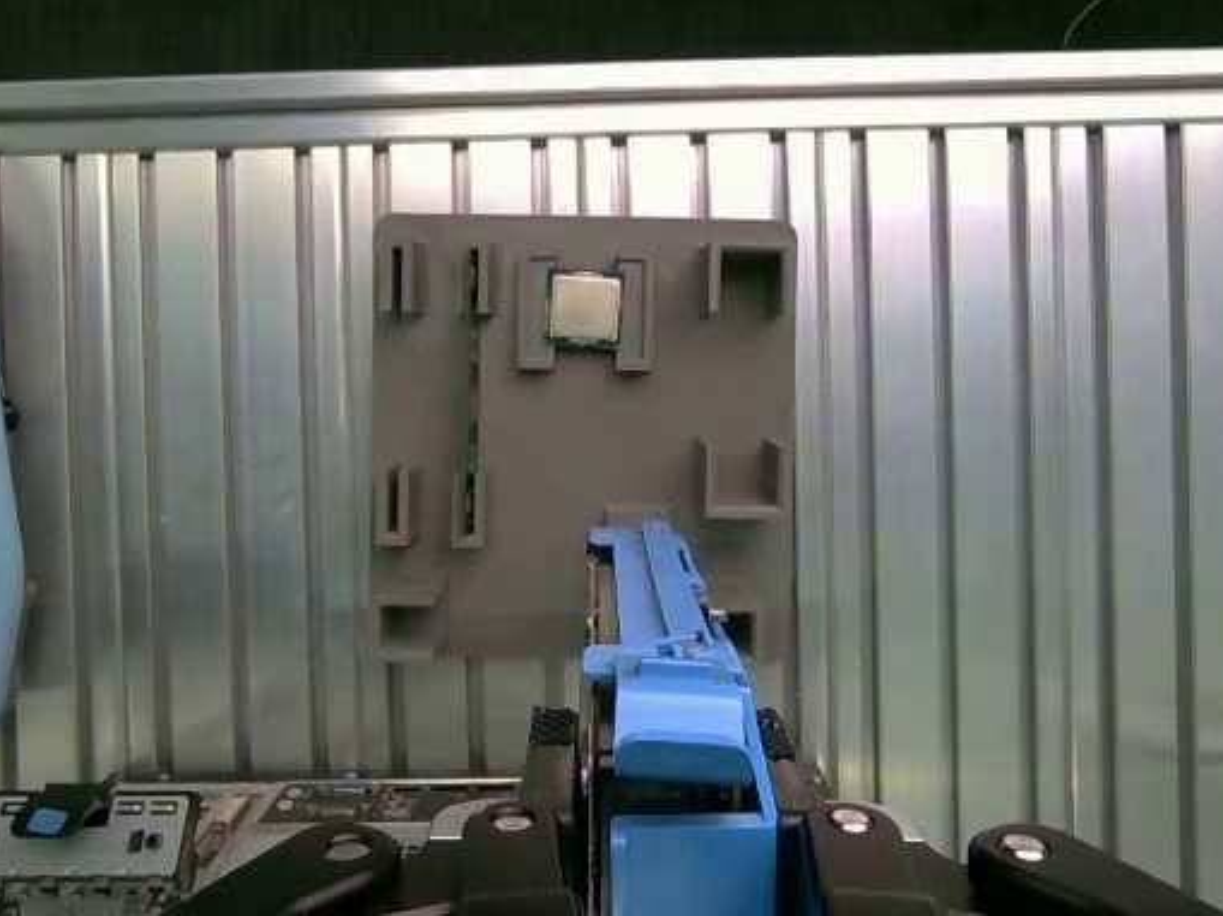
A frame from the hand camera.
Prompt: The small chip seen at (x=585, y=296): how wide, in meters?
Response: around 0.033 m

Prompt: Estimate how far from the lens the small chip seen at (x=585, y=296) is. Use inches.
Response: around 17.9 in

